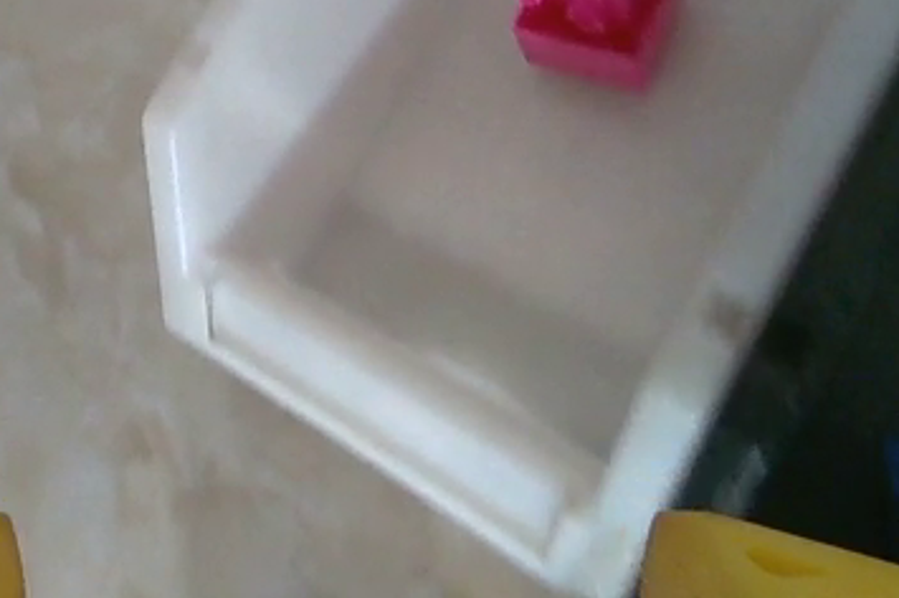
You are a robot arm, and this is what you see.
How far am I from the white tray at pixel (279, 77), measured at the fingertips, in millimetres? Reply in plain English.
Distance is 144 mm.
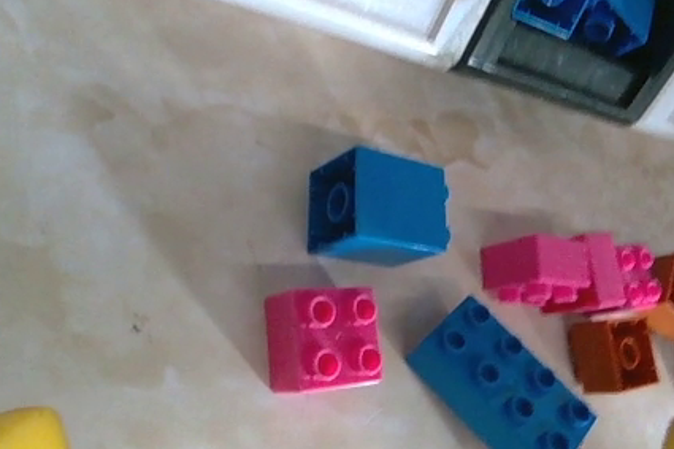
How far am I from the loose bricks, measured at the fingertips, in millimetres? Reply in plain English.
Distance is 137 mm.
